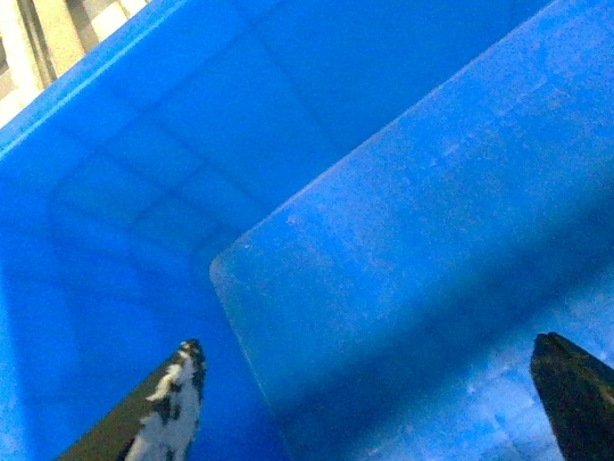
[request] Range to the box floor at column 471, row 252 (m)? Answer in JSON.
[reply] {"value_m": 0.265}
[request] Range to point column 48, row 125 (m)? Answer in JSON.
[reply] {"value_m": 0.196}
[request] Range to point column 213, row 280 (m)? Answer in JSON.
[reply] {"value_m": 0.319}
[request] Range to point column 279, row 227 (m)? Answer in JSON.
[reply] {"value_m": 0.314}
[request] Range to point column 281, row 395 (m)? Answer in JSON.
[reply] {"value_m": 0.279}
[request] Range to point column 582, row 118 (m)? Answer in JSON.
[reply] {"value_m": 0.264}
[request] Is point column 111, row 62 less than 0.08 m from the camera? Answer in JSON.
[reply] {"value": false}
